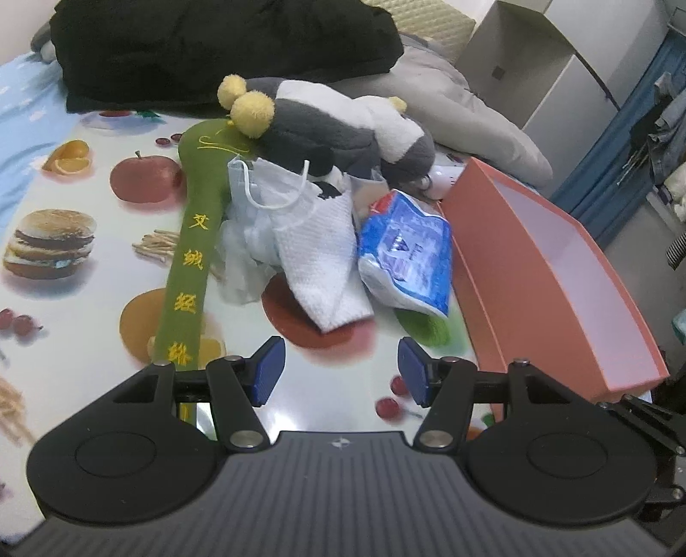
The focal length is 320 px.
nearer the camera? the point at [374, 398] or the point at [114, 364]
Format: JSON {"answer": "point at [114, 364]"}
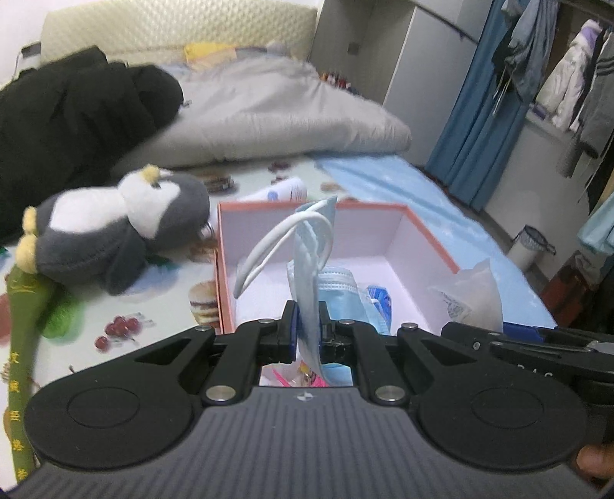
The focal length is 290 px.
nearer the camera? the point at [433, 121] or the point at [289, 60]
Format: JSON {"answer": "point at [289, 60]"}
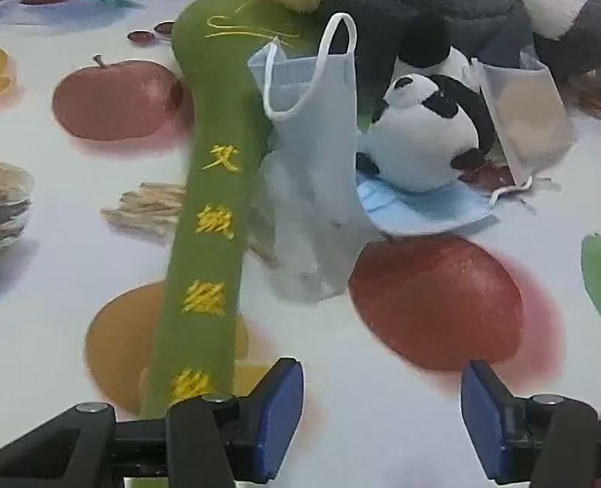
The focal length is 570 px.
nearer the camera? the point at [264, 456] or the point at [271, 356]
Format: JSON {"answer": "point at [264, 456]"}
